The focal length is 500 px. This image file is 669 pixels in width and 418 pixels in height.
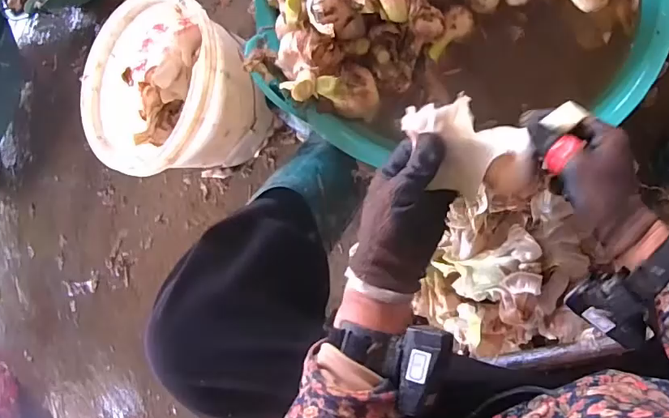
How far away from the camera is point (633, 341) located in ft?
1.067

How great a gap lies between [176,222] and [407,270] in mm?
639

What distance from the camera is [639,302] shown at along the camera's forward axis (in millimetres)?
312

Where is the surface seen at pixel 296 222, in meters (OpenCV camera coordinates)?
(-0.040, 0.014, 0.521)

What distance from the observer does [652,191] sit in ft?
1.922

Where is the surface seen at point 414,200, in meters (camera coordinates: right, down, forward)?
(0.061, -0.007, 0.380)

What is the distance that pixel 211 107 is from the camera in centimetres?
63.2

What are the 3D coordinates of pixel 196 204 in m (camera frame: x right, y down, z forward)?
(-0.255, -0.006, 0.894)

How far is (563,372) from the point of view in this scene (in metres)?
0.494

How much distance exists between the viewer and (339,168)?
1.914ft

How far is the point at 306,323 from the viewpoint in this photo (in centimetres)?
49.5

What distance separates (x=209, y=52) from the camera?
603mm

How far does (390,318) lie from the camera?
391mm
